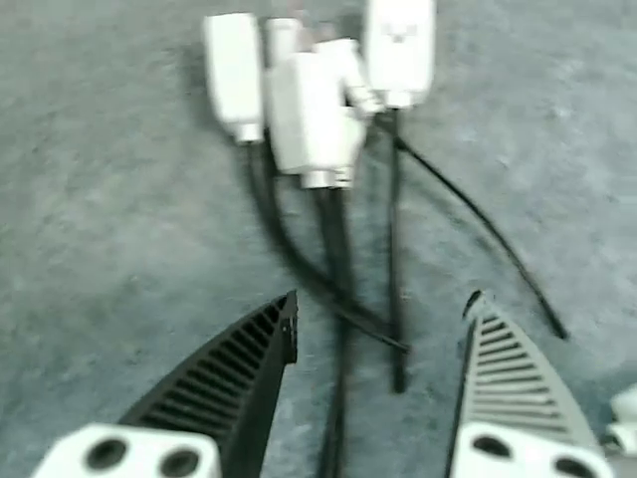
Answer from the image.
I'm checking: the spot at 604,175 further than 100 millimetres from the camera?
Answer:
yes
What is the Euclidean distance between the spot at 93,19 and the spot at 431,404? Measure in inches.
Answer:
10.1 inches
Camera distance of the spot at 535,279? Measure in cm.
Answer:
20.0 centimetres
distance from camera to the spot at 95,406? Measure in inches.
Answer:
8.0 inches
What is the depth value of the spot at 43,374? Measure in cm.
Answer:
20.6 centimetres
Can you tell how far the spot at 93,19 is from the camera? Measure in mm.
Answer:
240 millimetres
